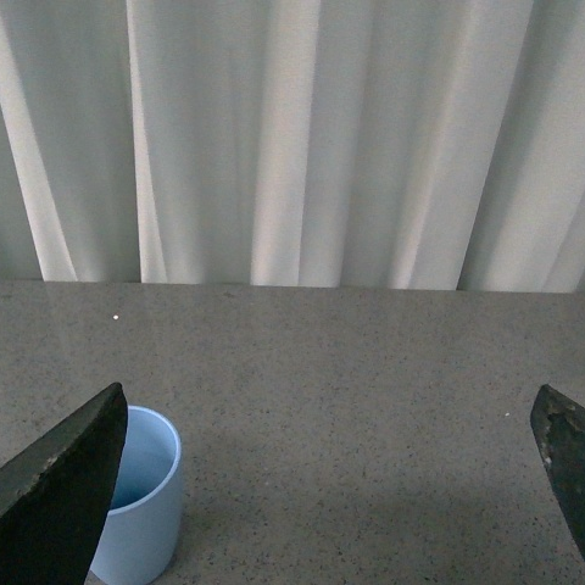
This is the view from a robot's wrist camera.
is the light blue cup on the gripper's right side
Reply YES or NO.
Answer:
NO
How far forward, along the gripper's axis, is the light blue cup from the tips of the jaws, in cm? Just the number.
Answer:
9.7
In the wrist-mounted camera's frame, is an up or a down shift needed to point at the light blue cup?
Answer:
down
